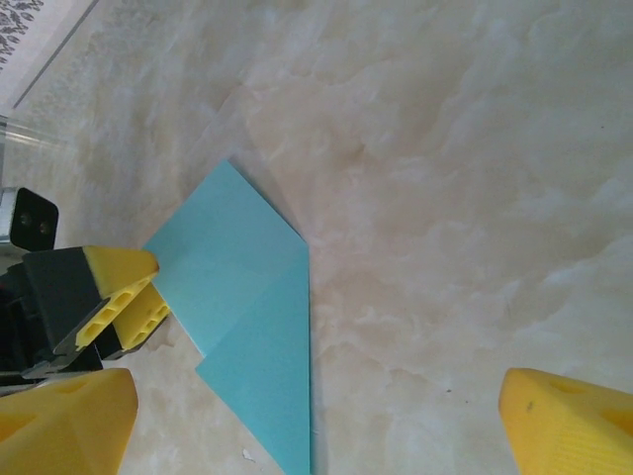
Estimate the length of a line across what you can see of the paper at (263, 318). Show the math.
Real span ≈ 8.4 cm
Edge pixels: (199, 375), (308, 279)
Span in pixels = √((308 − 199)² + (375 − 279)²) = 145 px
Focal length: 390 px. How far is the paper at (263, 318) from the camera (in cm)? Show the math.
Distance = focal length × real span / span in pixels = 390 × 8.4 / 145 = 22.6 cm
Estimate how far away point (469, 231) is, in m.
0.173
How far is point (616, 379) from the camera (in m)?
0.135
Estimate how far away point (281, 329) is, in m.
0.225
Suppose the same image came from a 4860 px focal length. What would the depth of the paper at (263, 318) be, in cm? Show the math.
Distance = focal length × real span / span in pixels = 4860 × 8.4 / 145 = 281.5 cm
